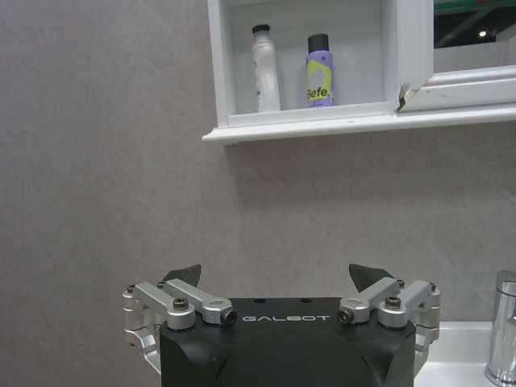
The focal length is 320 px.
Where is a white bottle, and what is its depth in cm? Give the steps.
Position in the image: (264, 50)
Opposite edges: (254, 69), (276, 67)
Span in the image = sqrt((276 - 254)**2 + (69 - 67)**2) = 22 px
Physical span ~ 3.7 cm
Depth = focal length * physical span / span in the image = 320 * 3.7 / 22 = 53.8 cm
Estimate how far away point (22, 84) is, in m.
0.650
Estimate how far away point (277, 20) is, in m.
0.569
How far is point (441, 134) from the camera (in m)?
0.559
